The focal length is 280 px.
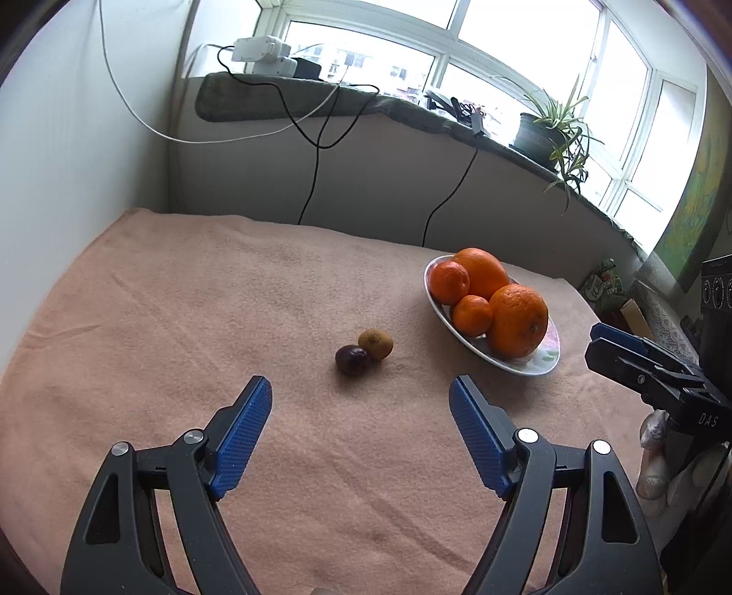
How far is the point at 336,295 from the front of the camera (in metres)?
0.270

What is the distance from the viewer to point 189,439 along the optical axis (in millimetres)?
67

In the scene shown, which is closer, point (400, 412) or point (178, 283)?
point (400, 412)

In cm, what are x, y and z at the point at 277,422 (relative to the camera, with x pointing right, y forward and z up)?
(-5.3, 16.4, -7.5)

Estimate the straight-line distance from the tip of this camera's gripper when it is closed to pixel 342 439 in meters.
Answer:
0.063

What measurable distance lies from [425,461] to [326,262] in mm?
219

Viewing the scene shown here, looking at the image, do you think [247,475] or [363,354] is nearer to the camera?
[247,475]

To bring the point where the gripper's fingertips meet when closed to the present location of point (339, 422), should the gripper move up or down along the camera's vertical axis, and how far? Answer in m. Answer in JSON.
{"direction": "down", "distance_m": 0.043}

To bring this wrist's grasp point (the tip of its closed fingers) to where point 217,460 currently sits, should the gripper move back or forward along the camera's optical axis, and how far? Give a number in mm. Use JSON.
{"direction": "back", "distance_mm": 68}

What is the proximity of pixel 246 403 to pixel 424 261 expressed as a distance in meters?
0.323

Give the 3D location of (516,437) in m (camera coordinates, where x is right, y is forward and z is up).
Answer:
(0.048, 0.069, -0.041)

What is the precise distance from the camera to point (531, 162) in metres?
0.462

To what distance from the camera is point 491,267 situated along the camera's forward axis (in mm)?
268

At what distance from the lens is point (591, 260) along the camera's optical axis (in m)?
0.688

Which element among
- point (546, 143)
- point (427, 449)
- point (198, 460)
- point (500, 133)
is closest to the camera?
point (198, 460)

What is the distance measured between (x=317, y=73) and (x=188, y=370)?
512 millimetres

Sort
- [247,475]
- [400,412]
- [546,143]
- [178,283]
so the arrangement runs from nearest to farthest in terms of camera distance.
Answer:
[247,475] < [400,412] < [178,283] < [546,143]

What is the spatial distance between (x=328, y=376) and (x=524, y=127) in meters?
0.712

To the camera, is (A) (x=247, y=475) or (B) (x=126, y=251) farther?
(B) (x=126, y=251)

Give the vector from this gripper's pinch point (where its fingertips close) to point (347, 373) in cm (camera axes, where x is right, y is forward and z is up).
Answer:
(-1.0, 7.3, -1.6)

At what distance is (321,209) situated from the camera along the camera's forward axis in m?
0.473

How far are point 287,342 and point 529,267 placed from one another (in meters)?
0.690

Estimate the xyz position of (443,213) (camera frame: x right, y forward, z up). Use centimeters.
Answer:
(16.1, 51.4, 17.8)

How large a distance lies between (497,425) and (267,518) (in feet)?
0.420

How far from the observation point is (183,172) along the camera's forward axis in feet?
1.271

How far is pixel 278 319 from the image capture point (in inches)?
9.07

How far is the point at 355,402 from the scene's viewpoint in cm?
19.2
